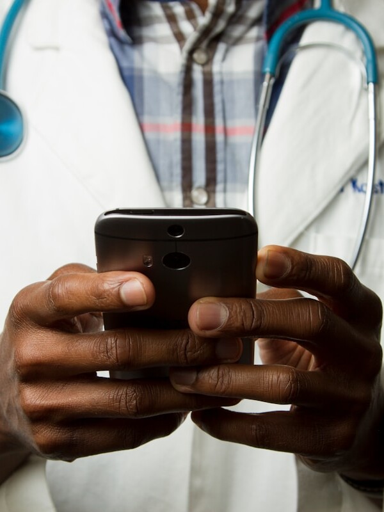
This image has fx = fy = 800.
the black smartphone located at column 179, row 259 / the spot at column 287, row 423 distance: 10.4 centimeters.
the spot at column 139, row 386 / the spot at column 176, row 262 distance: 6.3 centimeters.
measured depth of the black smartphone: 35.5 centimeters.
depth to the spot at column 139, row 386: 37.3 centimeters.
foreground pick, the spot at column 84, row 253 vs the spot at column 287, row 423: The spot at column 287, row 423.
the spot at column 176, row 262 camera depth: 35.6 centimeters.
